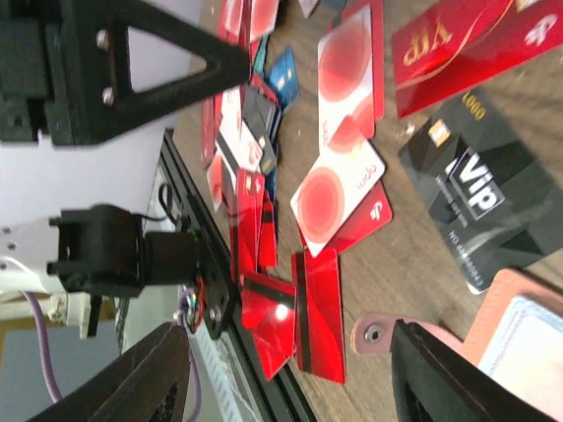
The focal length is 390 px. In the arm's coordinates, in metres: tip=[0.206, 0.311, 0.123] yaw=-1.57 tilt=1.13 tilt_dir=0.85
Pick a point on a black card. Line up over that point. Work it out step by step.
Black card: at (500, 213)
Where the gripper would land: (511, 324)
Error right in the image ≈ -0.003 m
Error up in the image ≈ 0.045 m
Image right, in the arm's axes = (cos(yaw), sin(yaw)) = (cos(-1.57), sin(-1.57)) = (0.001, -1.000)
Image up, in the arm's axes = (-sin(yaw), cos(yaw)) = (1.000, 0.001)
Move = error right × image right + error up × image up = -0.003 × (0.001, -1.000) + 0.045 × (1.000, 0.001) = (0.045, 0.003) m
Goal = tip + move = (0.206, 0.311) + (0.045, 0.003) = (0.251, 0.314) m
Length of the move = √(0.045² + 0.003²) = 0.045 m
Lined up to begin with (within 0.02 m)? 0.045 ≥ 0.02, so no
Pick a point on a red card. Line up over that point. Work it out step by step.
Red card: at (503, 19)
Where the gripper would land: (511, 324)
Error right in the image ≈ 0.010 m, after correcting for the viewing angle (in raw pixels, the point is left of the landing spot)
Error up in the image ≈ 0.129 m
Image right, in the arm's axes = (cos(yaw), sin(yaw)) = (cos(-1.57), sin(-1.57)) = (0.001, -1.000)
Image up, in the arm's axes = (-sin(yaw), cos(yaw)) = (1.000, 0.001)
Move = error right × image right + error up × image up = 0.010 × (0.001, -1.000) + 0.129 × (1.000, 0.001) = (0.129, -0.010) m
Goal = tip + move = (0.206, 0.311) + (0.129, -0.010) = (0.335, 0.301) m
Length of the move = √(0.129² + (-0.010)²) = 0.129 m
Lined up to begin with (within 0.02 m)? 0.129 ≥ 0.02, so no
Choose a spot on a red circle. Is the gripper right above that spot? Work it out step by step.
Red circle: at (321, 199)
Where the gripper would land: (511, 324)
Error right in the image ≈ -0.124 m
Error up in the image ≈ 0.074 m
Image right, in the arm's axes = (cos(yaw), sin(yaw)) = (cos(-1.57), sin(-1.57)) = (0.001, -1.000)
Image up, in the arm's axes = (-sin(yaw), cos(yaw)) = (1.000, 0.001)
Move = error right × image right + error up × image up = -0.124 × (0.001, -1.000) + 0.074 × (1.000, 0.001) = (0.074, 0.124) m
Goal = tip + move = (0.206, 0.311) + (0.074, 0.124) = (0.280, 0.435) m
Length of the move = √(0.074² + 0.124²) = 0.144 m
Lined up (within 0.02 m)? 0.144 ≥ 0.02, so no
